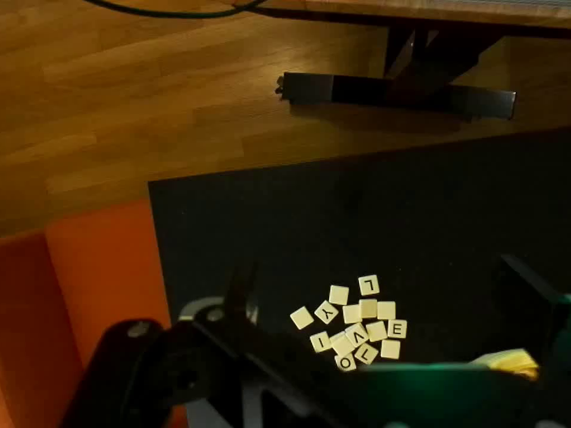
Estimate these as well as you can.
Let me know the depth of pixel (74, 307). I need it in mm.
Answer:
~952 mm
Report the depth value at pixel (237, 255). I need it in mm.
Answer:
~462 mm
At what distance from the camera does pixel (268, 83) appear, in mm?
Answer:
~1130 mm
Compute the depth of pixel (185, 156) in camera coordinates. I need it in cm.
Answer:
~118.5 cm
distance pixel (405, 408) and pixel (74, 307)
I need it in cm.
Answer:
~101.3 cm
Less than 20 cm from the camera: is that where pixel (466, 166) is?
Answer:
no
